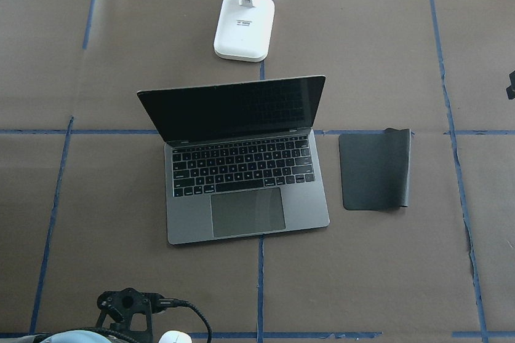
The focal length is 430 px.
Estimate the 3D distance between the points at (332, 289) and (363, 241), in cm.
10.9
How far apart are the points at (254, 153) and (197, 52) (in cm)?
29.0
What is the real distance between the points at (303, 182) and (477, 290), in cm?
37.6
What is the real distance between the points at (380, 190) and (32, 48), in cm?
83.0
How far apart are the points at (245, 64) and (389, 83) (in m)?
0.320
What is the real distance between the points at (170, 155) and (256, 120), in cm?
19.0
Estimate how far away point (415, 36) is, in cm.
98.6
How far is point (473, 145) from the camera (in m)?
0.892
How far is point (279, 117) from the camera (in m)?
0.897
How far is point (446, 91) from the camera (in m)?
0.936
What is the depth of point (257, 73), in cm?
94.9
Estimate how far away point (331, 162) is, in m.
0.874
